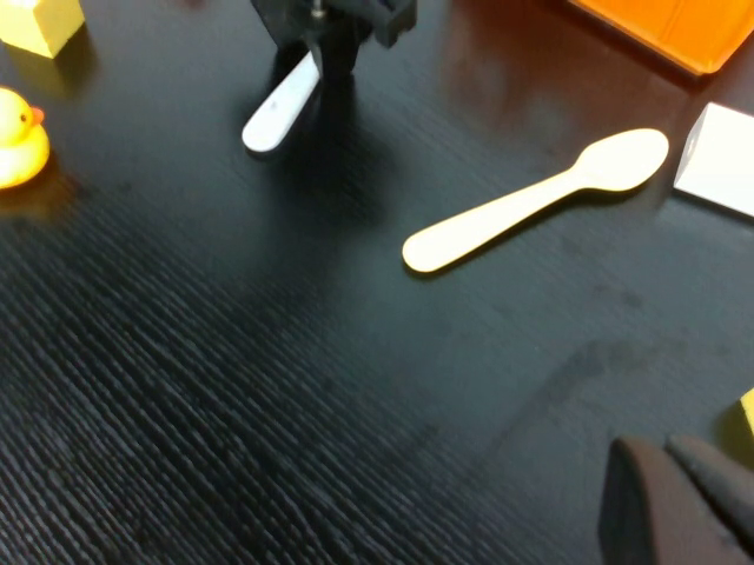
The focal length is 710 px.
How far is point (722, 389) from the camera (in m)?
0.353
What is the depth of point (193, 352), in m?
0.340
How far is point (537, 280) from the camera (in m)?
0.373
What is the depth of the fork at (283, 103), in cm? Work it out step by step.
Actual size ≈ 2.1 cm
Endpoints: (271, 93), (299, 115)
Apparent size = √((299 - 271)² + (115 - 93)²) = 36 px
Depth = focal length · actual size / apparent size = 710 · 2.1 / 36 = 41.4 cm
